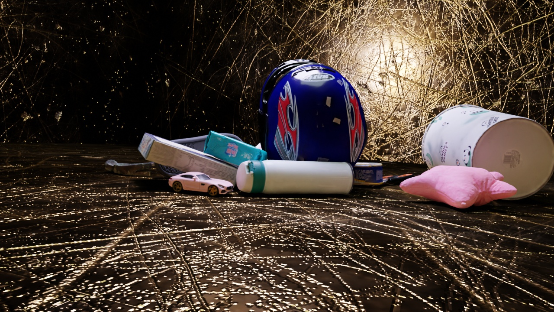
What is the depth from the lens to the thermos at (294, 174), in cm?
76.8
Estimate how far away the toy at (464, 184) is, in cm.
74.5
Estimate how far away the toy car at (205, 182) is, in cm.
71.9
